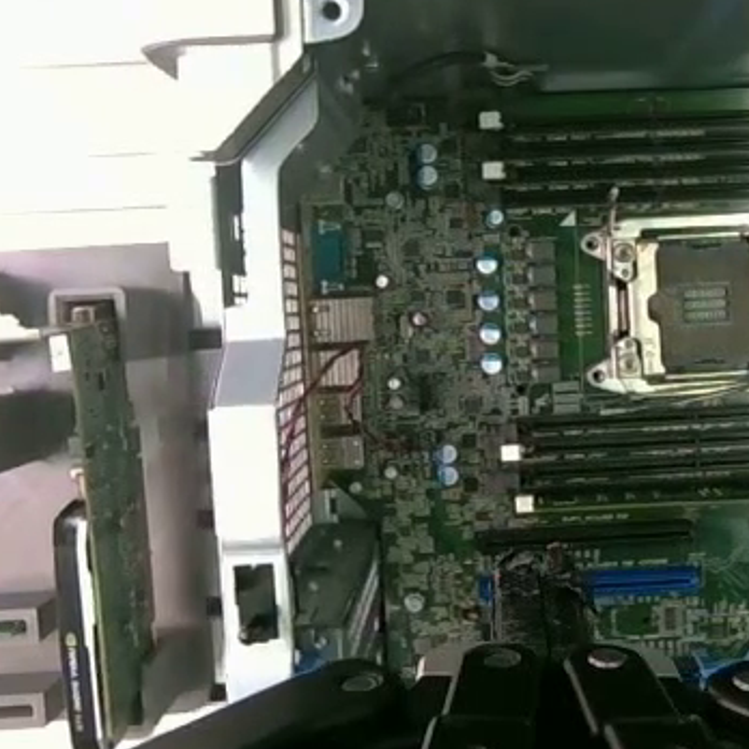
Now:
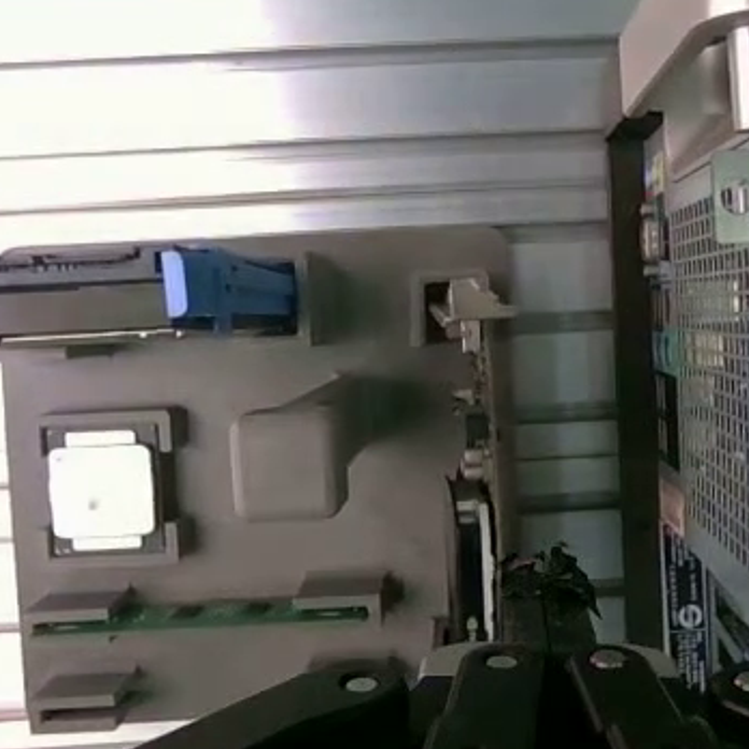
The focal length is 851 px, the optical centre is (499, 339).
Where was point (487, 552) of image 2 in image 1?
[84, 566]
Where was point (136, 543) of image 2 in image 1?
out of view
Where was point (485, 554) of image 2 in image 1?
[82, 569]
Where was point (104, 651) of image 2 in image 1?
out of view
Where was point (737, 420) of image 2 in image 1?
hidden
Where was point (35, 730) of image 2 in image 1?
out of view
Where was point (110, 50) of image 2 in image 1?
out of view
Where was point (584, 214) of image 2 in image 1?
hidden
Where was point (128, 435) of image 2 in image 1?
out of view
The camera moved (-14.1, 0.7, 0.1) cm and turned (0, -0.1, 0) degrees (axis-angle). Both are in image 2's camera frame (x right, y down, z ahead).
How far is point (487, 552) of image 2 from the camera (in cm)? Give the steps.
Same point in image 1: (84, 566)
Lens distortion: small
Without the rotation = (84, 566) rotated by (0, 0.1, 0) degrees = (86, 566)
Disparity in x = 86 − 487 = -401 px
Pixels from centre = 86 − 499 = -413 px
Depth = (focal length × move right − pixels from centre × move ahead) ÷ disparity = (851 × (-14.1) − (-413) × 0.1) ÷ (-401) = (-11999.1 − (-41.3)) ÷ (-401) = -11957.8 ÷ (-401) = 29.8 cm
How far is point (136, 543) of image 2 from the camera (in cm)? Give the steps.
Same point in image 1: out of view, so can't triangulate
Depth ≈ 35.1 cm
